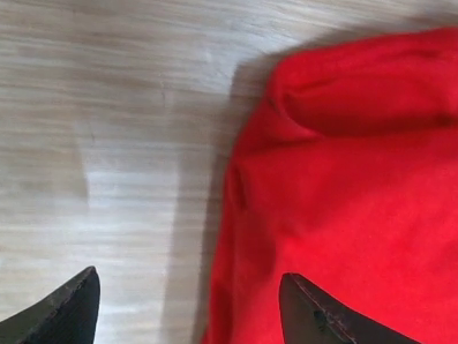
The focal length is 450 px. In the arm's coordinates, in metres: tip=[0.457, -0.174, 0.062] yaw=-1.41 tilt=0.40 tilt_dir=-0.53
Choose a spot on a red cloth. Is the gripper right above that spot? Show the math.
Red cloth: pixel (400, 166)
Spot straight below the gripper: (167, 217)
Error right in the image ~ 0.079 m
Error up in the image ~ 0.026 m
Image right, in the arm's axes = (cos(yaw), sin(yaw)) = (cos(-1.41), sin(-1.41)) = (0.160, -0.987)
Image up, in the arm's axes = (-sin(yaw), cos(yaw)) = (0.987, 0.160)
Move = error right * image right + error up * image up = 0.079 * (0.160, -0.987) + 0.026 * (0.987, 0.160) = (0.038, -0.074) m
Goal = tip + move = (0.457, -0.174) + (0.038, -0.074) = (0.495, -0.248) m
Length of the move = sqrt(0.038**2 + (-0.074)**2) = 0.083 m
Lined up (within 0.02 m)? 0.083 >= 0.02, so no
